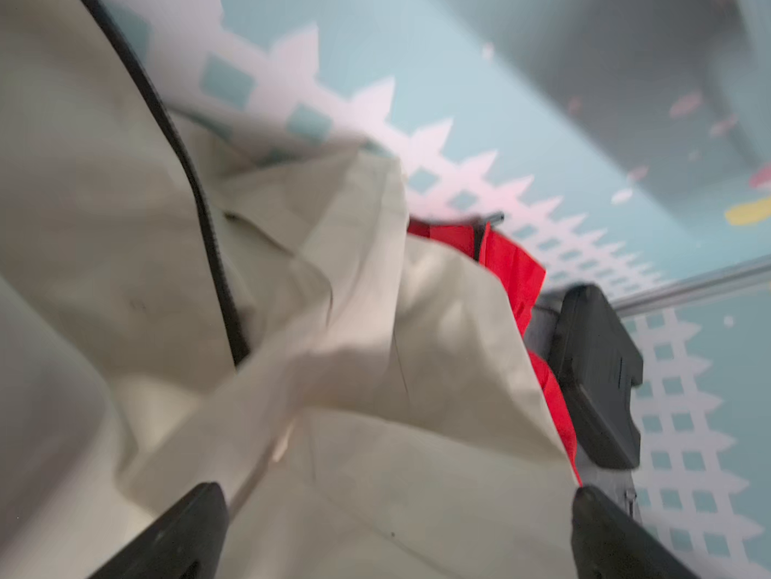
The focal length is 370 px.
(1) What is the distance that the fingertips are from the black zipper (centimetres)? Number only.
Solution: 22.4
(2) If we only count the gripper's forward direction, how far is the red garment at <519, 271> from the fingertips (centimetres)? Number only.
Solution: 34.0
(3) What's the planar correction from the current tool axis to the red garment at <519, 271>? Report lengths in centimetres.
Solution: right: 14.8; down: 8.1
